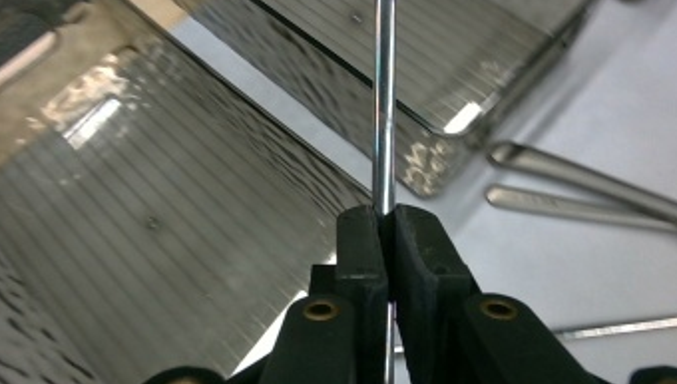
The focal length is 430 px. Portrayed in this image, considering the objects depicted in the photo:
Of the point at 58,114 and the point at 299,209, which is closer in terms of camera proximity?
the point at 299,209

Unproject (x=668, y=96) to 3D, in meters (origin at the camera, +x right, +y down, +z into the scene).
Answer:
(0.207, -0.060, 0.268)

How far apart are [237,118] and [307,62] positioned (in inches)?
1.87

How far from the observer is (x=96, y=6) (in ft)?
0.927

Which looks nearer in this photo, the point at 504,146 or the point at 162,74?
the point at 504,146

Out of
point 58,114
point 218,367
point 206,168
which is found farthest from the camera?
point 58,114

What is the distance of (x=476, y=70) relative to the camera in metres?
0.284

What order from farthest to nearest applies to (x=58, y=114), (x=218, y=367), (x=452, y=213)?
(x=58, y=114), (x=452, y=213), (x=218, y=367)

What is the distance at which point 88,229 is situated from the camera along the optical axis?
26.2cm

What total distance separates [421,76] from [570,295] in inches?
6.31

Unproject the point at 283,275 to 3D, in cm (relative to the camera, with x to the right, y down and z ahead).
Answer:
(-3.0, 4.7, 24.0)

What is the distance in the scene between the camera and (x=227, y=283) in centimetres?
24.1

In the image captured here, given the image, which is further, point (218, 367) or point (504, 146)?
point (504, 146)

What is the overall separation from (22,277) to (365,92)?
0.741 feet

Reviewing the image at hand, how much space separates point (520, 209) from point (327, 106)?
12.6 cm

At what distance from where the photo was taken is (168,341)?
231mm

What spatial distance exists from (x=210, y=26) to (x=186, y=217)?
14.0 centimetres

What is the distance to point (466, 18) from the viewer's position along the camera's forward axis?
11.87 inches

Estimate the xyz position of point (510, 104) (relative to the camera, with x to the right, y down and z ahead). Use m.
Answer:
(0.097, -0.049, 0.242)

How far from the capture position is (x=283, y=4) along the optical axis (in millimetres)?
320

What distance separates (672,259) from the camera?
22.8 cm

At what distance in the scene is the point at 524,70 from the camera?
19.0cm
